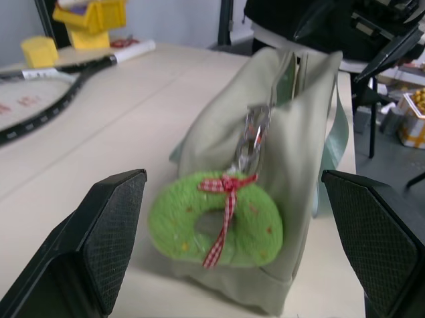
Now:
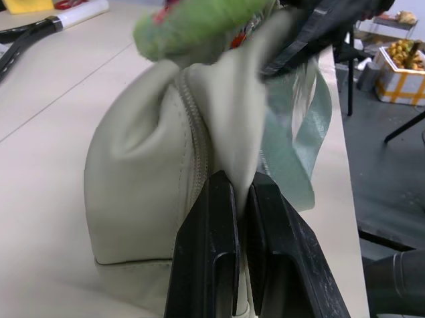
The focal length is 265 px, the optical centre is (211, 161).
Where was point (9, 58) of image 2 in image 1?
[75, 87]
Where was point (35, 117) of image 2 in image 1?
[95, 137]
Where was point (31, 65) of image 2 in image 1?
[91, 94]
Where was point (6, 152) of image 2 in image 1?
[73, 164]
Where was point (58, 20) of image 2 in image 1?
[114, 57]
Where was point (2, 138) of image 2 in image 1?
[69, 152]
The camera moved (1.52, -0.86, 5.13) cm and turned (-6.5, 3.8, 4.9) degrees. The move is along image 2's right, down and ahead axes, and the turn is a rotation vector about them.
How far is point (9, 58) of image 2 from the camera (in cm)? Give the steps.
In image 1: (75, 87)
Lens distortion: too large to triangulate
Estimated depth ≈ 40.6 cm
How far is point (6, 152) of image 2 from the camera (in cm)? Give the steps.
In image 1: (73, 164)
Lens distortion: small
Without the rotation = (73, 164) rotated by (6.5, -3.8, -4.9) degrees = (49, 146)
Shift in x = 49 - 6 = 43 px
Pixels from centre = 49 - 211 = -162 px
Depth = (focal length × move right - pixels from centre × move ahead) / shift = (265 × 1.52 - (-162) × 5.13) / 43 = (402.8 - (-831.06)) / 43 = 1233.86 / 43 = 28.7 cm
